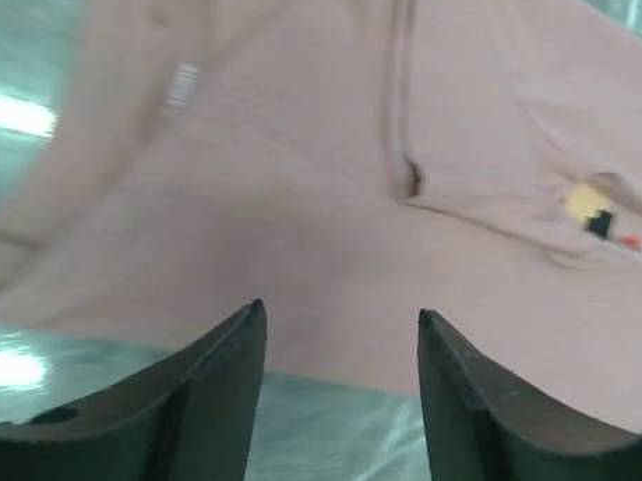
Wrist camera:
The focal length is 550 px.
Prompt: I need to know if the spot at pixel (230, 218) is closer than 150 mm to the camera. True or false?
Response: false

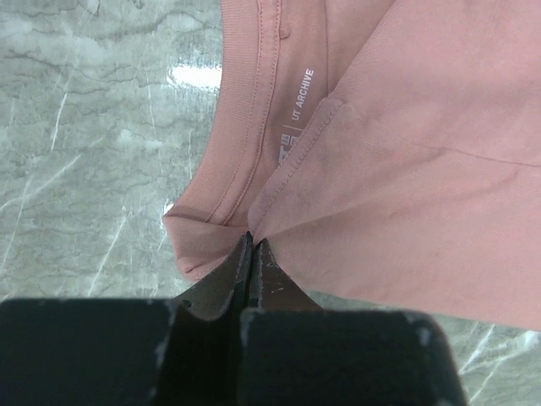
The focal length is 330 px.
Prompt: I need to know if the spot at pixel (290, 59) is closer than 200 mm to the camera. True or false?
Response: true

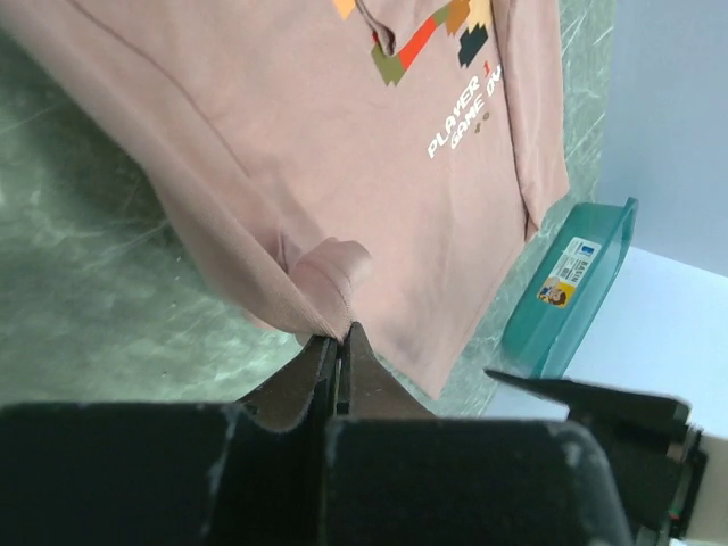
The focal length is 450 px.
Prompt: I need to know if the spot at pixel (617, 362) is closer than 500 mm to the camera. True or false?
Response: false

